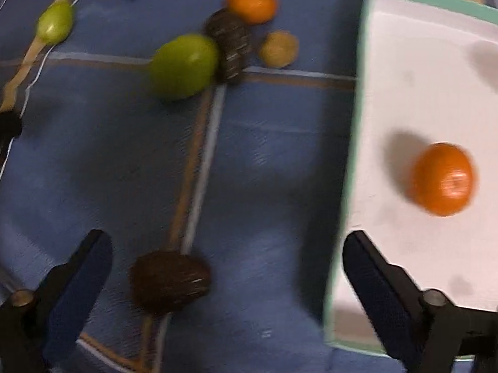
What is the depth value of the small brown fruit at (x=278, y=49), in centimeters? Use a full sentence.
Relative to the camera, the small brown fruit at (x=278, y=49) sits at a depth of 19.7 centimeters.
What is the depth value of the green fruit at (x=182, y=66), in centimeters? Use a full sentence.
Relative to the camera, the green fruit at (x=182, y=66) sits at a depth of 18.7 centimeters.
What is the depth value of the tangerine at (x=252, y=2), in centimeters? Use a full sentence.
Relative to the camera, the tangerine at (x=252, y=2) sits at a depth of 20.8 centimeters.
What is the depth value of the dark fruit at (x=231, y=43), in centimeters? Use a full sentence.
Relative to the camera, the dark fruit at (x=231, y=43) sits at a depth of 19.3 centimeters.
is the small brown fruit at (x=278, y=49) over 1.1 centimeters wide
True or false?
True.
